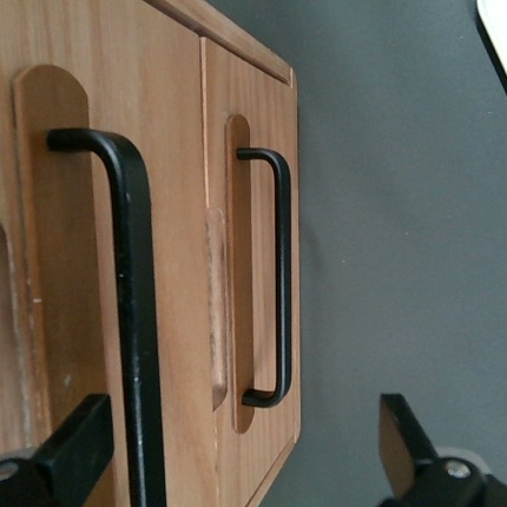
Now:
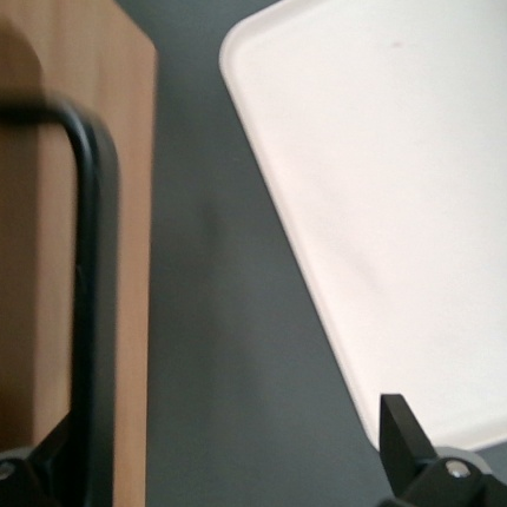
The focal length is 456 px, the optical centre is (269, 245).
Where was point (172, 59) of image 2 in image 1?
[416, 1]
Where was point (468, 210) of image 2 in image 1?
out of view
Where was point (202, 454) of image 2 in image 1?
[450, 423]
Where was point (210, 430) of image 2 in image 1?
[460, 400]
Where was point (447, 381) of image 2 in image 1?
out of view
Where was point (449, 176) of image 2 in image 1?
out of view
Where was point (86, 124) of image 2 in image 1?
moved
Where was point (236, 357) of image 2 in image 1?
[493, 328]
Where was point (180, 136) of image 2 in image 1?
[427, 89]
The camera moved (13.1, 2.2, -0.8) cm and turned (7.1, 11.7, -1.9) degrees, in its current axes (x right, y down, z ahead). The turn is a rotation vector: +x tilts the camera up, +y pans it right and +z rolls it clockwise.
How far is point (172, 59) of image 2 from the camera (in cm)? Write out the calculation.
In image 1: (416, 1)
Lens distortion: small
Without the rotation = (416, 1) rotated by (-7.1, -11.7, 1.9) degrees = (319, 81)
Shift in x = 319 − 172 = 147 px
Pixels from centre = 319 − 269 = 50 px
Depth = (focal length × move right − pixels from centre × move ahead) / shift = (456 × 13.1 − 50 × (-0.8)) / 147 = (5973.6 − (-40)) / 147 = 6013.6 / 147 = 40.9 cm
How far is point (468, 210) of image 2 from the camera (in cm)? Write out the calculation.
In image 1: out of view, so can't triangulate
Depth ≈ 35.1 cm
